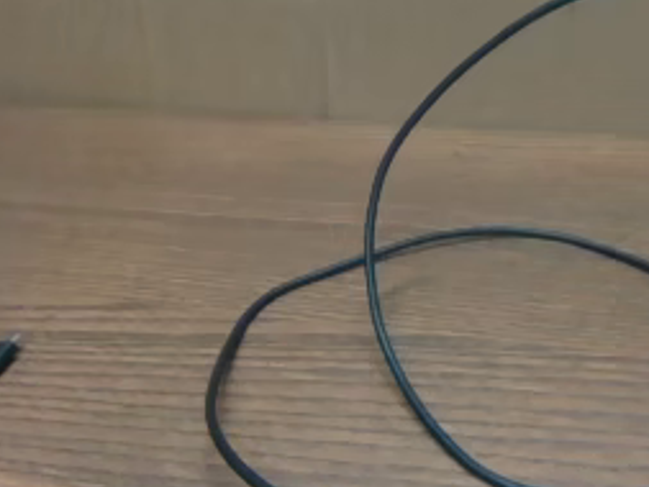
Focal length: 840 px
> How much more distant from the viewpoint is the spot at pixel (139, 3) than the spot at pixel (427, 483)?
About 312 mm
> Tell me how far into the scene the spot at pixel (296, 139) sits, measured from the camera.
About 614 mm
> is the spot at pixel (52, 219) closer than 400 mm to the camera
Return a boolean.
False
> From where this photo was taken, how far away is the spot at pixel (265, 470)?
About 339 mm
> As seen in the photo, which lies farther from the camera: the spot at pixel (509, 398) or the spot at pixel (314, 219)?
The spot at pixel (314, 219)
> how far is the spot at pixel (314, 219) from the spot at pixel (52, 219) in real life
About 165 mm
